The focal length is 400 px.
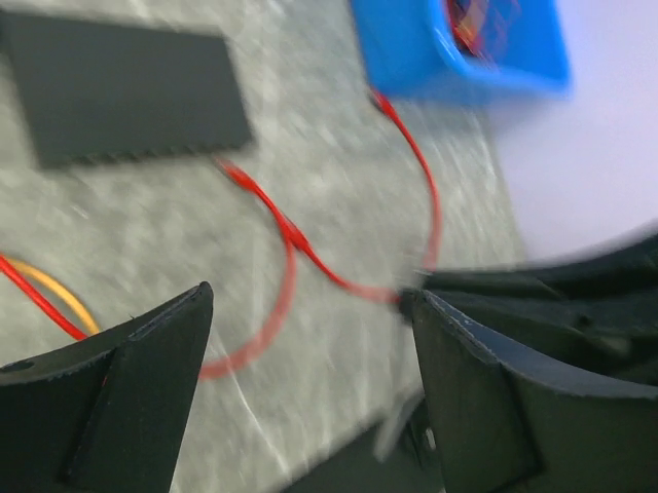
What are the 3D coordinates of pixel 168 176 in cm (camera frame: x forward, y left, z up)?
(31.6, 12.6, 5.8)

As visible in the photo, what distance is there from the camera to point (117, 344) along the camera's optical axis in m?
0.09

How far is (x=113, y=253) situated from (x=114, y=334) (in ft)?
0.70

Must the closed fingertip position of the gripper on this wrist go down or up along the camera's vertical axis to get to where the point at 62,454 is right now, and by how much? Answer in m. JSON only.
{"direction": "down", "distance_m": 0.017}

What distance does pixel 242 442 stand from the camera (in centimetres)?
32.1

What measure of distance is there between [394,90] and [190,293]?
1.302 feet

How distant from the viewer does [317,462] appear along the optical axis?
35.9cm

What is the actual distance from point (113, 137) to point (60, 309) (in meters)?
0.12

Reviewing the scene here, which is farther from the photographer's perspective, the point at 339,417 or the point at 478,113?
the point at 478,113

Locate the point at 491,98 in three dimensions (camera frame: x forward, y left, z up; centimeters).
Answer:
(53.4, -22.0, 20.2)

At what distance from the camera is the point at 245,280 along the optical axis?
34.4 cm

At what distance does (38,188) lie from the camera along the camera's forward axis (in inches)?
10.35

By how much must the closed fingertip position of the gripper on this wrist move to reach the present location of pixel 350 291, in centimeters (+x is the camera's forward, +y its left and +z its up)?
(26.3, -2.9, -2.5)

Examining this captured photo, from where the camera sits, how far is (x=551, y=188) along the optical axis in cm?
62.2

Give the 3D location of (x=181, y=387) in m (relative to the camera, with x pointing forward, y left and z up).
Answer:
(0.119, 0.044, -0.041)

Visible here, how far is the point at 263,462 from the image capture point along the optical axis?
0.33m

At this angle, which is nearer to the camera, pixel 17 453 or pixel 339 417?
pixel 17 453

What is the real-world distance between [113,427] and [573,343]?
16.8 centimetres

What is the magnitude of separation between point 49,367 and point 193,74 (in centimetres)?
29.5

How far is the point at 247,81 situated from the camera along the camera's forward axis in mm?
374

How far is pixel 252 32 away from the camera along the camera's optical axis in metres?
0.39

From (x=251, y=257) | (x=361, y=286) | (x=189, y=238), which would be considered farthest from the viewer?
(x=361, y=286)

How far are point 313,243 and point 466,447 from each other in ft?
1.01

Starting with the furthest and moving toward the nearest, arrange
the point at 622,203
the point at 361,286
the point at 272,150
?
the point at 622,203 → the point at 361,286 → the point at 272,150

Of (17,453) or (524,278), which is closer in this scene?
(17,453)

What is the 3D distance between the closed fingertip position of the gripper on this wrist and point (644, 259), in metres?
0.13

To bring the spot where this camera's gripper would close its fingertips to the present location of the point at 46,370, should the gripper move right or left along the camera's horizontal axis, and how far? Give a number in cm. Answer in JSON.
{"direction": "left", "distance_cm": 4.5}
